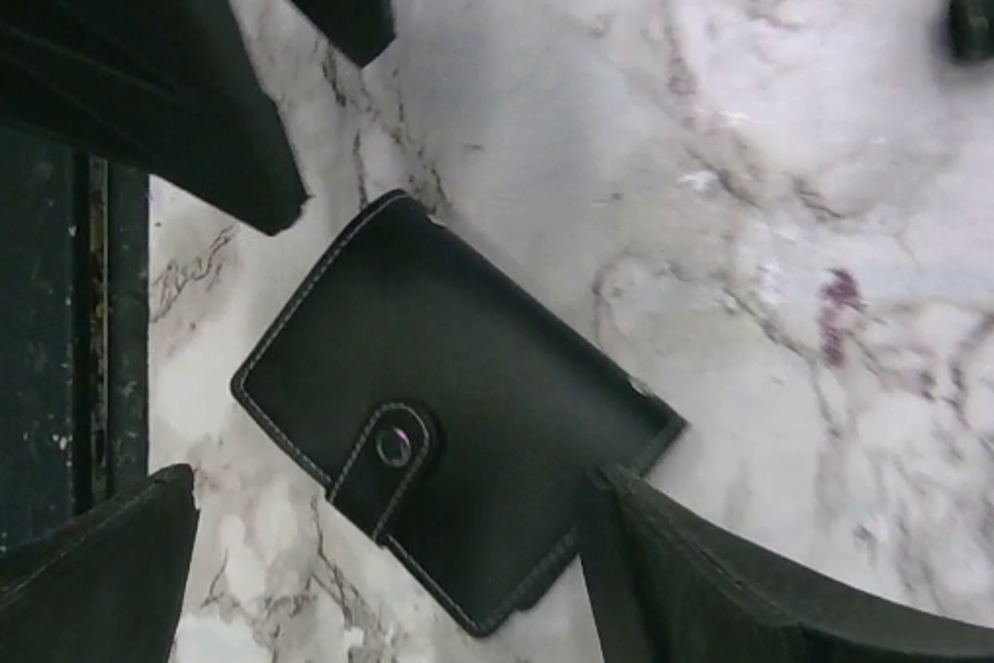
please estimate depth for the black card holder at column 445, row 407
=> 0.203 m
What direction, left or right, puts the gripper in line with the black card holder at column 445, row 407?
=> right
